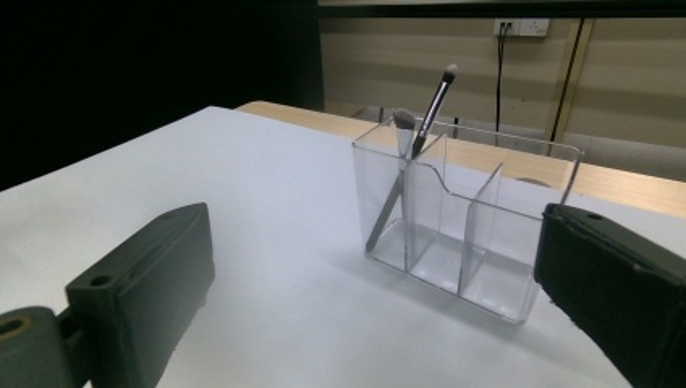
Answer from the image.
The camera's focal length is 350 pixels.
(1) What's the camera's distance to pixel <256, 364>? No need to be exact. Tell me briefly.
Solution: It's roughly 22 centimeters from the lens.
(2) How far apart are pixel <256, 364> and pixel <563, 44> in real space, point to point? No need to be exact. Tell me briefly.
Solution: Around 140 centimeters.
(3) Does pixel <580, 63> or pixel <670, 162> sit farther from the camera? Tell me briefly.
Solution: Pixel <670, 162>, by depth.
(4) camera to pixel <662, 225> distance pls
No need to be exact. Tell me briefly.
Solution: That's 28 centimeters.
